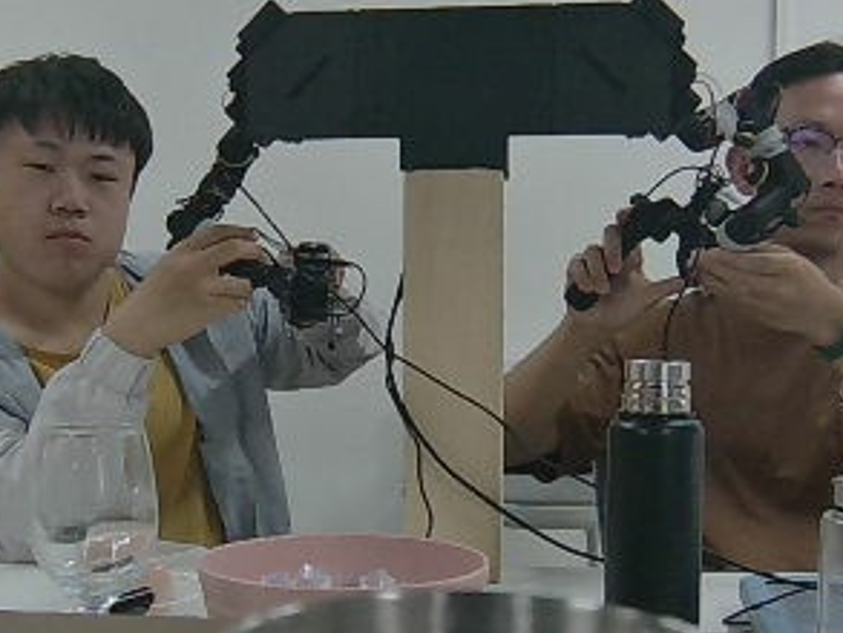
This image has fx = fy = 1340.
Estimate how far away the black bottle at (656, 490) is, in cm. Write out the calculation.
Physical span ≈ 7.0 cm
Endpoints: (602, 489), (700, 492)
Span in pixels = √((700 − 602)² + (492 − 489)²) = 98 px
Distance from the camera = focal length × physical span / span in pixels = 1340 × 7.0 / 98 = 95.7 cm
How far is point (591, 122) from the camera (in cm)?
123.3
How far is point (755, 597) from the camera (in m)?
1.094
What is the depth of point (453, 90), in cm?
123.8
